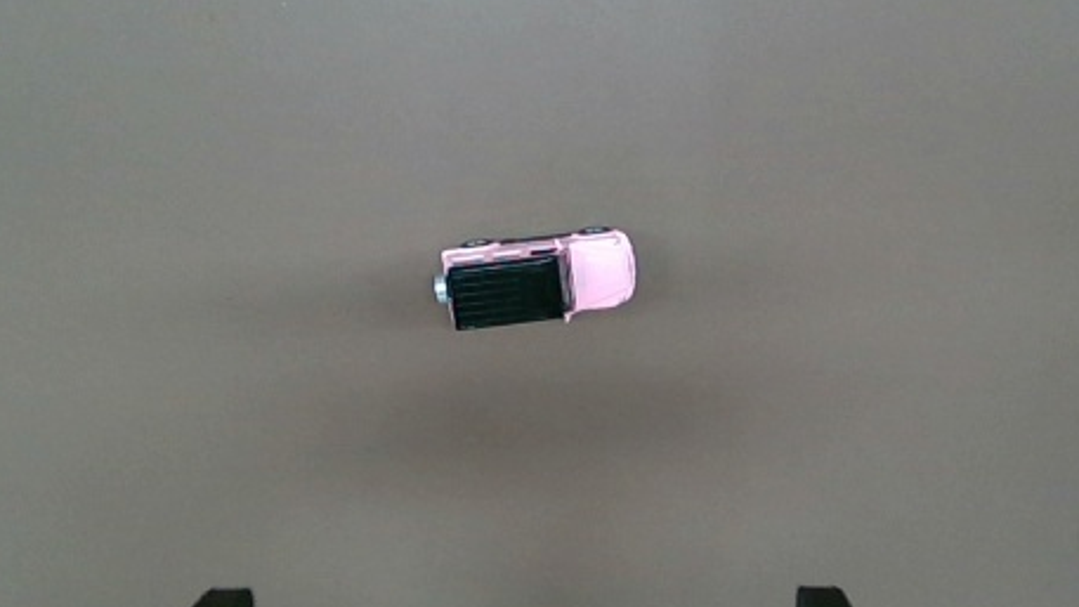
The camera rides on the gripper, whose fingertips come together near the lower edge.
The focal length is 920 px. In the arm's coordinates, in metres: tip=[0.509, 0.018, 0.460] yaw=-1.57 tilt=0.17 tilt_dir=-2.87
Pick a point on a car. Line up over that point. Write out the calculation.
Car: pixel (497, 282)
Going straight down, the gripper lands at: (538, 179)
Gap right in the image ≈ -0.028 m
Gap up in the image ≈ -0.057 m
Image right, in the arm's axes = (cos(yaw), sin(yaw)) = (cos(-1.57), sin(-1.57)) = (0.001, -1.000)
Image up, in the arm's axes = (-sin(yaw), cos(yaw)) = (1.000, 0.001)
Move = gap right * image right + gap up * image up = -0.028 * (0.001, -1.000) + (-0.057) * (1.000, 0.001) = (-0.057, 0.028) m
New position = tip + move = (0.509, 0.018) + (-0.057, 0.028) = (0.452, 0.046) m
Length of the move = sqrt((-0.057)^2 + 0.028^2) = 0.064 m
Already lined up (within 0.02 m)? 0.064 >= 0.02, so no
